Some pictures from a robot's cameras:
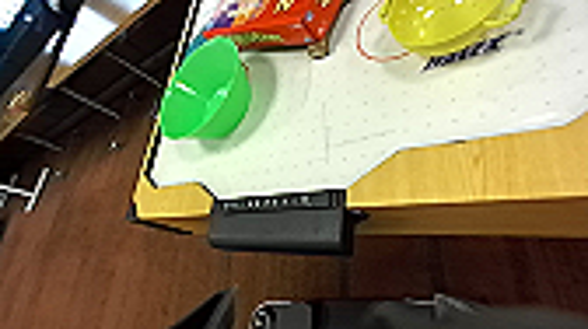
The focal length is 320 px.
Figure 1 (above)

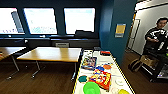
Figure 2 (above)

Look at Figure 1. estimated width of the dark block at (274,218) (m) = 0.072
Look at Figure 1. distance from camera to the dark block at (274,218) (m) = 0.422
